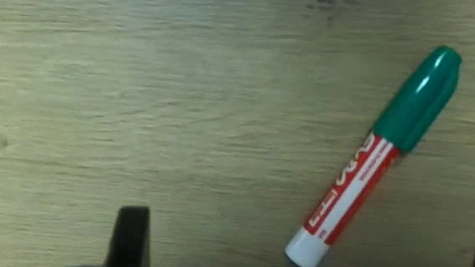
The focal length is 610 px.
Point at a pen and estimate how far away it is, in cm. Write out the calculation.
Pixel: (424, 94)
Opposite edges: (298, 265), (455, 51)
Size in pixels = √((455 − 298)² + (265 − 51)²) = 265 px
Actual size ≈ 12.7 cm
Distance from the camera = focal length × actual size ÷ size in pixels = 610 × 12.7 ÷ 265 = 29.2 cm
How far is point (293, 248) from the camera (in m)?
0.317
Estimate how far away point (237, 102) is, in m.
0.306
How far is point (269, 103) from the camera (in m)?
0.305
